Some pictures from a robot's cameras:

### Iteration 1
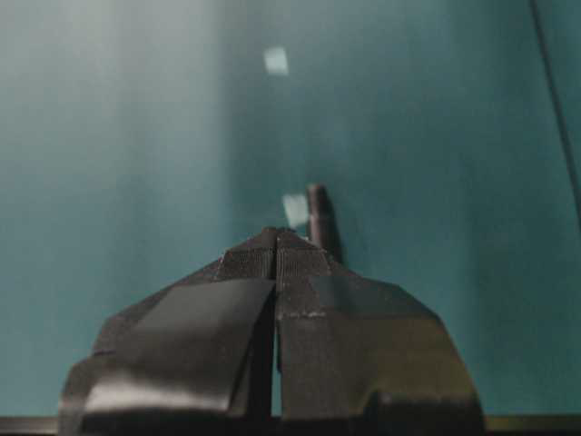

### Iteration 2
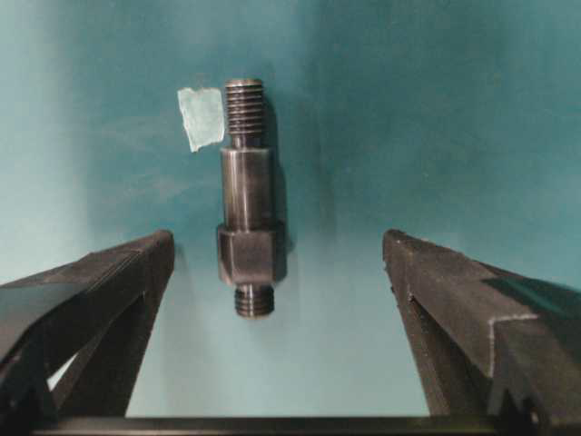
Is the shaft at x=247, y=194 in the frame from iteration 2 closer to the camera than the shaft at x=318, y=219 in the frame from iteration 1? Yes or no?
Yes.
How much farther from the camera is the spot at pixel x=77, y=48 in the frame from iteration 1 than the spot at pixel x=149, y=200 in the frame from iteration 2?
16.7cm.
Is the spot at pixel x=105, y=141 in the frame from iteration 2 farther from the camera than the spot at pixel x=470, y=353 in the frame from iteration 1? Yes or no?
No.
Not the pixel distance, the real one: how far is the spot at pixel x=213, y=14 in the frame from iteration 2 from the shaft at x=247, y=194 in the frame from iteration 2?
4.5cm.
